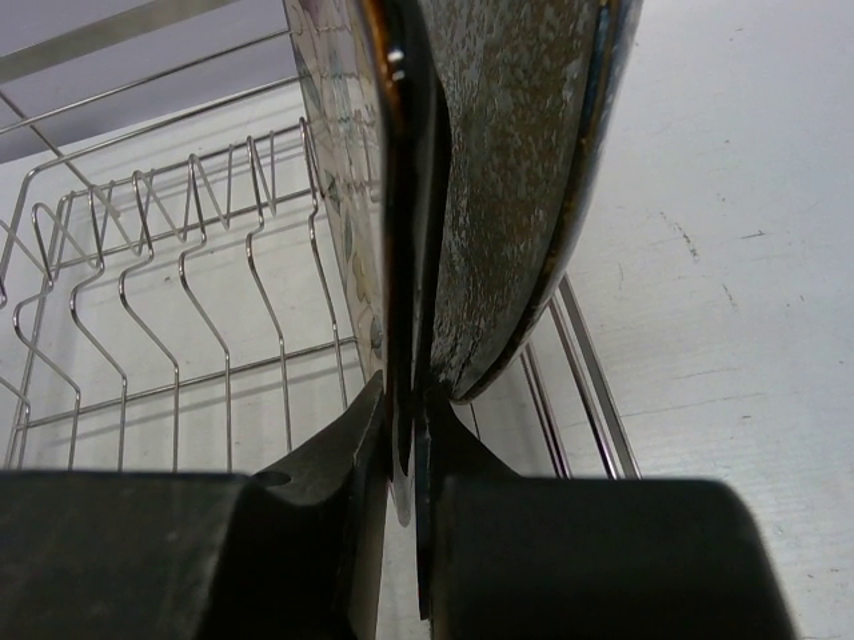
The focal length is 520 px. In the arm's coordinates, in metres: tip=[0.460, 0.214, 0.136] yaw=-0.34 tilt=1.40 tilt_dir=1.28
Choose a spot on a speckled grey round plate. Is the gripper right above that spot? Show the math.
Speckled grey round plate: at (529, 70)
Spot straight below the gripper: (474, 477)
Error right in the image: about 0.043 m
Error up in the image: about 0.048 m
Image right, in the arm's axes = (cos(yaw), sin(yaw)) = (cos(-0.34), sin(-0.34)) = (0.943, -0.333)
Image up, in the arm's axes = (-sin(yaw), cos(yaw)) = (0.333, 0.943)
Move = error right * image right + error up * image up = 0.043 * (0.943, -0.333) + 0.048 * (0.333, 0.943) = (0.057, 0.031) m
Target = tip + move = (0.460, 0.214) + (0.057, 0.031) = (0.517, 0.245) m
Distance to move = sqrt(0.057^2 + 0.031^2) = 0.065 m
Lined up (within 0.02 m)? 0.065 >= 0.02, so no
